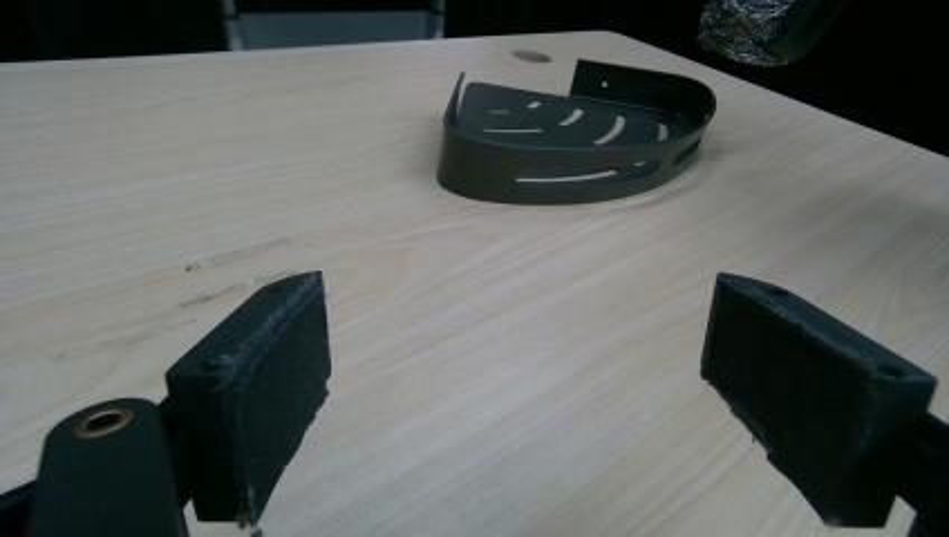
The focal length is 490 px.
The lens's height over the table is 170mm.
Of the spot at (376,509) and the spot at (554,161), the spot at (554,161) is higher.
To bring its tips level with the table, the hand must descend 93mm.
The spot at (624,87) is 19mm above the table.
